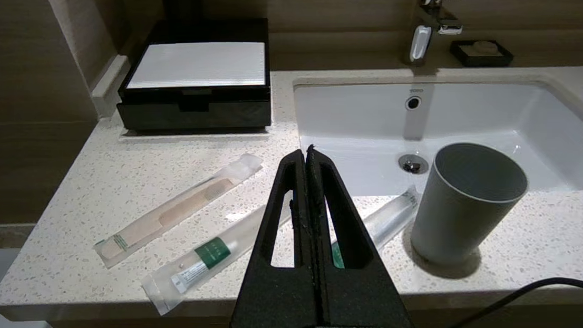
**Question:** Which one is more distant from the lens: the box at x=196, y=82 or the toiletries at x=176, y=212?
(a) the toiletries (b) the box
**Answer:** (b) the box

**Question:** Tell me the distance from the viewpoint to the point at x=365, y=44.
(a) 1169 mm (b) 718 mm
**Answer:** (b) 718 mm

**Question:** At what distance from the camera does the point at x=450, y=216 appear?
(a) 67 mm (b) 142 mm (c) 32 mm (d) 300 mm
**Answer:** (d) 300 mm

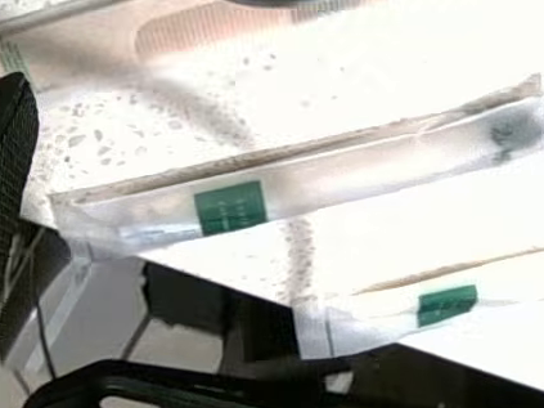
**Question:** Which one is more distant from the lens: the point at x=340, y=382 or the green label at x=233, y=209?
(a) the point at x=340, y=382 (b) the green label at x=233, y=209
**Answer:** (a) the point at x=340, y=382

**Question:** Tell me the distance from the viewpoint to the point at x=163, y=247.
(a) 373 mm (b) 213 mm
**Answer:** (a) 373 mm

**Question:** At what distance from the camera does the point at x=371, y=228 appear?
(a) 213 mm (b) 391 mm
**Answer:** (b) 391 mm

